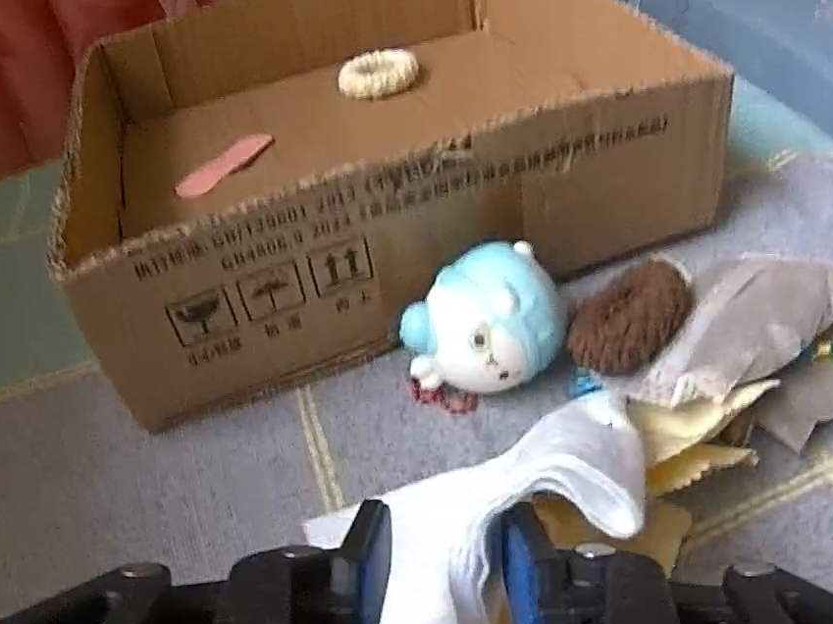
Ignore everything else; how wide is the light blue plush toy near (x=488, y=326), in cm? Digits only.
5.1
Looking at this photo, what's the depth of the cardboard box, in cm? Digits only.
23.2
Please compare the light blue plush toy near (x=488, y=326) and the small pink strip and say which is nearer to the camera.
light blue plush toy
